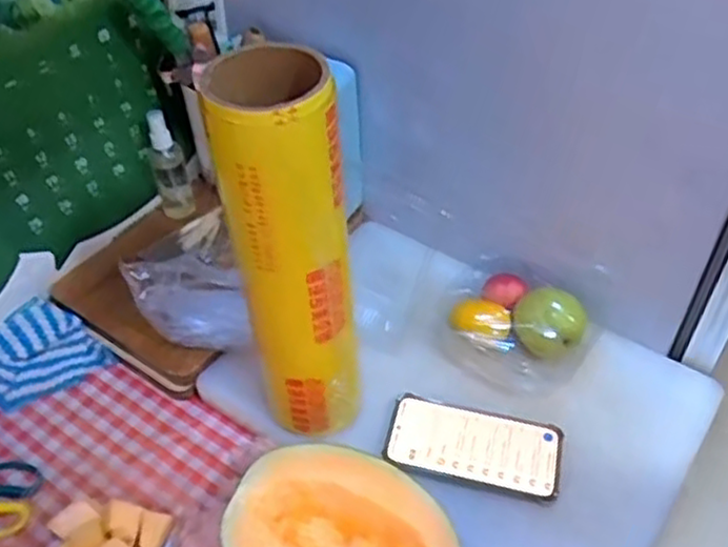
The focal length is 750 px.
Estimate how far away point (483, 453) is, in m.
0.69
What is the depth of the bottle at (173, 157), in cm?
89.5
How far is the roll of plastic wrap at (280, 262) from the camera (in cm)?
60.7
